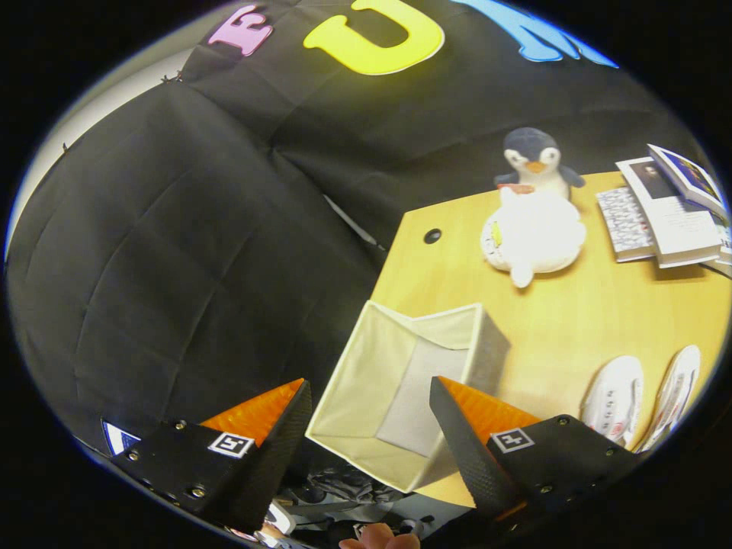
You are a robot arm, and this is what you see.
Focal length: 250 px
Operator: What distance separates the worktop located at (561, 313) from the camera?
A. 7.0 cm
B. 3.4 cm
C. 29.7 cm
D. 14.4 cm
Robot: C
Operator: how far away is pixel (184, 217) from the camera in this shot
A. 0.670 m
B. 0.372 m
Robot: A
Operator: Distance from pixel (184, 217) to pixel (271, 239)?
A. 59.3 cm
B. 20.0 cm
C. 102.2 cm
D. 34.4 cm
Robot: D
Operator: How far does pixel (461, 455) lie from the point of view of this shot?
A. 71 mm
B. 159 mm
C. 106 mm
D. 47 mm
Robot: A
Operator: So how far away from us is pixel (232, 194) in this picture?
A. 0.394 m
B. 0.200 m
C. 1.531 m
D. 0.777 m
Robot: D
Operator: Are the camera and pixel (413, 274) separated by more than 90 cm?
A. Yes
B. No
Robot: B
